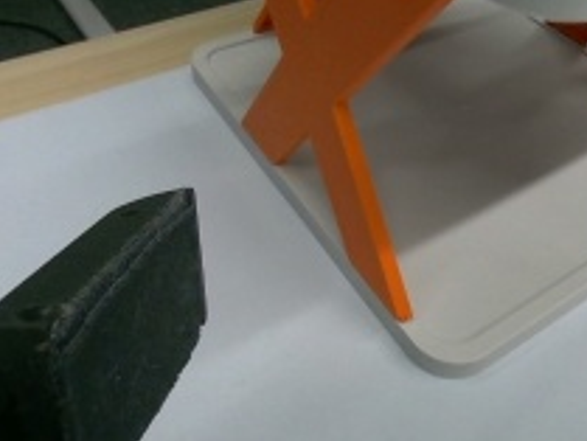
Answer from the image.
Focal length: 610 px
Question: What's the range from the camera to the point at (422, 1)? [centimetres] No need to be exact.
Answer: 16

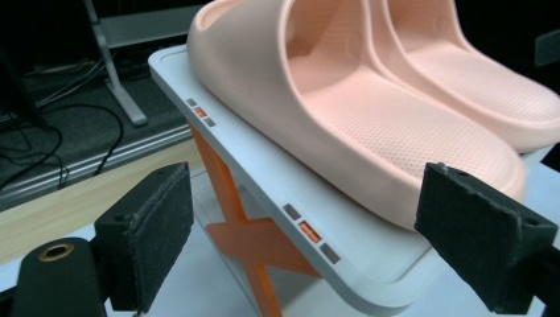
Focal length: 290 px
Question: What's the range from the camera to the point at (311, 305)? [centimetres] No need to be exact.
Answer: 27

